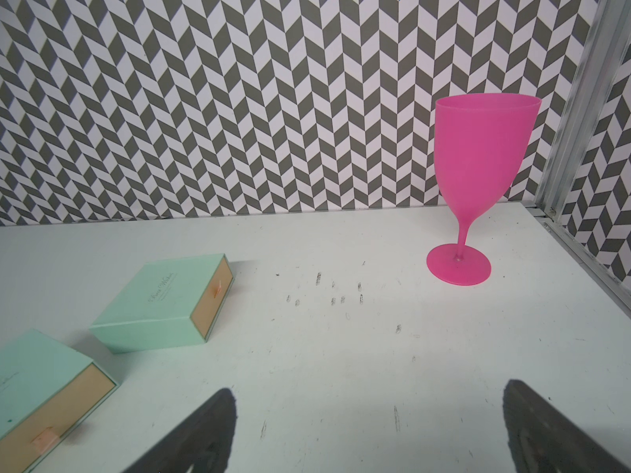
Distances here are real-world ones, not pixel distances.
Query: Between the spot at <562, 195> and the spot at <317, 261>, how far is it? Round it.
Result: My estimate is 42 cm.
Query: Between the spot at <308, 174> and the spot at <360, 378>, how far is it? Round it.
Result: My estimate is 34 cm.
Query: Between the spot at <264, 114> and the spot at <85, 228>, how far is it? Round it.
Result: My estimate is 38 cm.
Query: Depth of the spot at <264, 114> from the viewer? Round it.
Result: Depth: 44 cm.
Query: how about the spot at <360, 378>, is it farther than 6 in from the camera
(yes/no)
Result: yes
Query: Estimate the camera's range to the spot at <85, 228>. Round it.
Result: Estimated at 51 cm.
